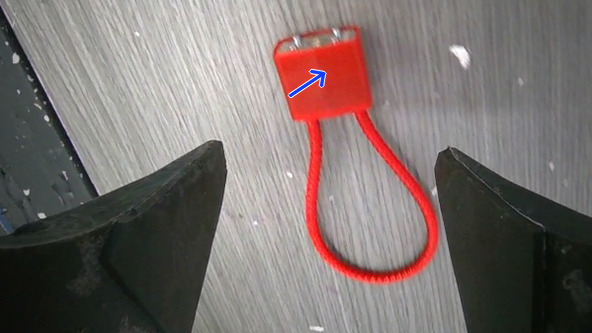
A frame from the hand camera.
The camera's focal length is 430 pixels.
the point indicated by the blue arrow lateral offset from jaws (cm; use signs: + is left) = +0.3
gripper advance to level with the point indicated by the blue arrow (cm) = 3.0
